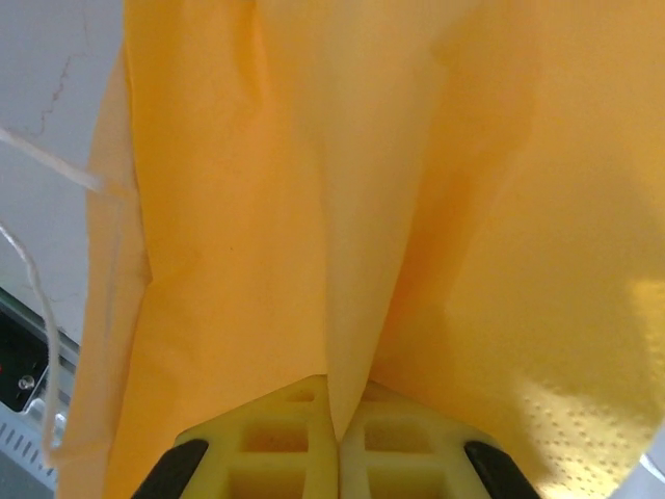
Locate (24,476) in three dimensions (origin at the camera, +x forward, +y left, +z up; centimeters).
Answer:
(41.4, 31.2, -23.2)

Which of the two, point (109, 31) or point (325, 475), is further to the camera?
point (109, 31)

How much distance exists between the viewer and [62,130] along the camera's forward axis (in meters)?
0.397

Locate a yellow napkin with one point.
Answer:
(343, 187)

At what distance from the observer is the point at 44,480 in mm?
408

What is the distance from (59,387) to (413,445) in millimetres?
442

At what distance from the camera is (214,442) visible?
0.207 ft

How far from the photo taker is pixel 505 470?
0.187 feet

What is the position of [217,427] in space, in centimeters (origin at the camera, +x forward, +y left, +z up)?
(6.8, 1.9, -3.0)

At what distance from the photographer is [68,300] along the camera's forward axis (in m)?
0.398

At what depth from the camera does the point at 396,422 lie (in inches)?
2.80

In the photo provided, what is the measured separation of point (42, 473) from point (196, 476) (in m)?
0.486

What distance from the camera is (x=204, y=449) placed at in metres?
0.061

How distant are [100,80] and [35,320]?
0.245m

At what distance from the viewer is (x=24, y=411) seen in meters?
0.403

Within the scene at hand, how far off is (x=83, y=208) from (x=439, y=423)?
0.422m

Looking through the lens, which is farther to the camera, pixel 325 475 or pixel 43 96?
pixel 43 96
